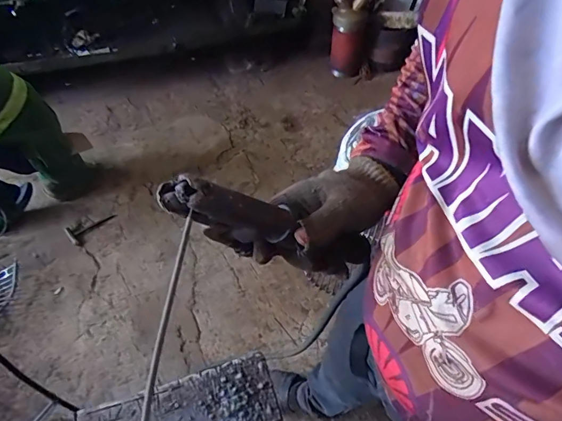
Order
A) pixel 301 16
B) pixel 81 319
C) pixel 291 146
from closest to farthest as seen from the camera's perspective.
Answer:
1. pixel 81 319
2. pixel 291 146
3. pixel 301 16

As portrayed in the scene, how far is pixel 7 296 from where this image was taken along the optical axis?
1308 millimetres

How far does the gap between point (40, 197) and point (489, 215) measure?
169.2cm

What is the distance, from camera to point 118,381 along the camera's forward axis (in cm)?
116.6

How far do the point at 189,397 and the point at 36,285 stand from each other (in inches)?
51.57

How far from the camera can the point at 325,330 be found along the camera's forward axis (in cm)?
127.0

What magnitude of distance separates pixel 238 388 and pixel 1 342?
4.114 feet

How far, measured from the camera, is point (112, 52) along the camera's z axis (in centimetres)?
193.6

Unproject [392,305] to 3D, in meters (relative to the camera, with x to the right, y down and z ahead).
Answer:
(0.083, 0.071, 0.300)

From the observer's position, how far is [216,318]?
1305 millimetres

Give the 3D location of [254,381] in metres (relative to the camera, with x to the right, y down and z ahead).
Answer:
(-0.020, 0.129, 0.300)

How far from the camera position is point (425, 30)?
28.3 centimetres

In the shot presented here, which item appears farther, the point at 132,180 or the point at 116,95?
the point at 116,95

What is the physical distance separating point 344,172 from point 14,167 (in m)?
1.413

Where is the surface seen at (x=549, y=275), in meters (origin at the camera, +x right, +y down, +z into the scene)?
(0.141, 0.034, 0.213)

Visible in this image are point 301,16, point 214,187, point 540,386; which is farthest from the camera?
point 301,16

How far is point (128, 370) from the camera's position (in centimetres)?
118.3

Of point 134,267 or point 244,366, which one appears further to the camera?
point 134,267

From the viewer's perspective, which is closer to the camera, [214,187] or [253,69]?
[214,187]

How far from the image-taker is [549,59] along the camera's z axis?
0.554 feet

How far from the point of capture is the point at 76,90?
180.7cm

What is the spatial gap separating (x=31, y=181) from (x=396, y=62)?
6.342ft

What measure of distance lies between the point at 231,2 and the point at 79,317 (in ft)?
5.446
